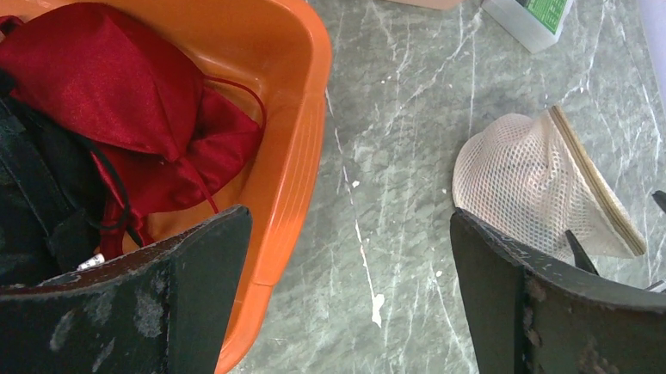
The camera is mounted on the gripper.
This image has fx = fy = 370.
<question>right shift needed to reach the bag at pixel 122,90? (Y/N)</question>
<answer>N</answer>
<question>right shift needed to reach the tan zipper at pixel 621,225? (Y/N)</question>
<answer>Y</answer>
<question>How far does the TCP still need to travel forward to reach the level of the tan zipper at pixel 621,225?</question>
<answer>8.3 cm</answer>
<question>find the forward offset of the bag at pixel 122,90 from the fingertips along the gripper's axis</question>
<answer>12.6 cm</answer>
